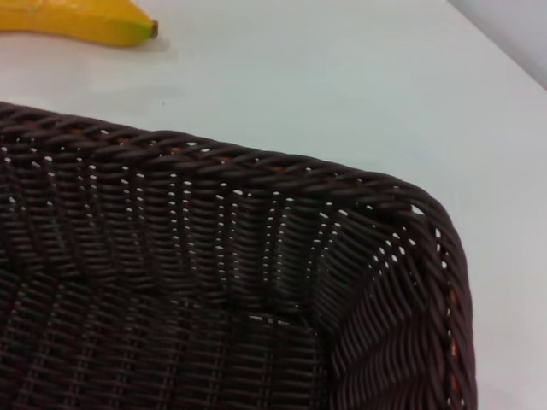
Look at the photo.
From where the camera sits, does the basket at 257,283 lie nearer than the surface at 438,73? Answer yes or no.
Yes.
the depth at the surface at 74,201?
Looks like 23.2 centimeters.
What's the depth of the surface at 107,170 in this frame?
That's 21.7 centimeters.
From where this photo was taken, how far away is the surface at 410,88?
38.8 centimeters or so.
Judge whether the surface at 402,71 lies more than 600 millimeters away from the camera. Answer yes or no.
No.
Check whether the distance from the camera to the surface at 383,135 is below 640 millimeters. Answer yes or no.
Yes.
